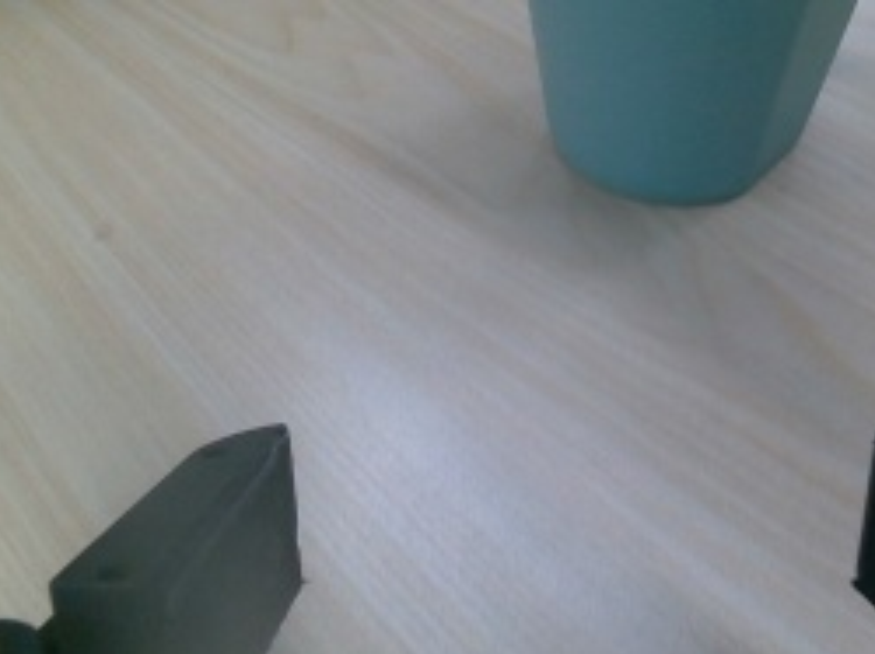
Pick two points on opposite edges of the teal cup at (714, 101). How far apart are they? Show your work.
True size ≈ 6.7 cm
Edge pixels: (547, 101), (813, 101)
Size in the image = 813 - 547 = 266 px
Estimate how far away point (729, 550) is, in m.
0.15
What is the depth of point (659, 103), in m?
0.18
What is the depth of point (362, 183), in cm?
21.7
